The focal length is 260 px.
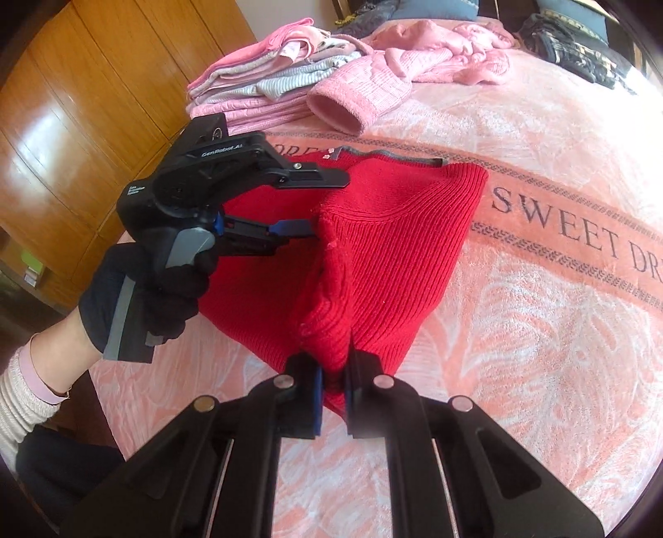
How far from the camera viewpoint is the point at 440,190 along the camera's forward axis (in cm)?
21.4

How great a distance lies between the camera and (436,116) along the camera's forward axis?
336 millimetres

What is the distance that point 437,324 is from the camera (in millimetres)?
193

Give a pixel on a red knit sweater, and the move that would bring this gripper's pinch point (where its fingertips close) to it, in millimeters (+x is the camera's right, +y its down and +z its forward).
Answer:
(394, 248), offset (46, -54, 62)

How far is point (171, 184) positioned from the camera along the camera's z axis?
13.7 centimetres

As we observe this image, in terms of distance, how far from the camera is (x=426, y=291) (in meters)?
0.178

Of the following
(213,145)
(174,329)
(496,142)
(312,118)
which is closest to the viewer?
(213,145)

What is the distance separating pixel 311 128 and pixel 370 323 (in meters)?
0.400

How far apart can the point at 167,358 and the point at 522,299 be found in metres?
0.399

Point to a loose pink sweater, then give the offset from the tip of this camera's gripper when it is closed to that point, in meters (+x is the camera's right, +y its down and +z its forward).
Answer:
(373,95), offset (0.065, -0.319, 0.202)

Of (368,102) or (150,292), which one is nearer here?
(150,292)

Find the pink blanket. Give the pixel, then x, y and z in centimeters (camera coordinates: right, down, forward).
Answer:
(539, 298), at (18.4, 2.4, 17.0)

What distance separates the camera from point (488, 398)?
0.150m

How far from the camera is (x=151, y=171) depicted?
4.171ft

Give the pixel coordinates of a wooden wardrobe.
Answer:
[83,104]

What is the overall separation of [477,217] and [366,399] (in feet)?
0.745

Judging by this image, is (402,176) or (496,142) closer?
(402,176)

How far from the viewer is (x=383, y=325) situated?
0.166 meters

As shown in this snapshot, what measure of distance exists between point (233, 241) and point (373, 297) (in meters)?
0.134

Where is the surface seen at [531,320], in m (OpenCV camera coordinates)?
(0.170, 0.042, 0.166)

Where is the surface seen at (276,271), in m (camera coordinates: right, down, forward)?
(-0.056, -0.001, 0.249)
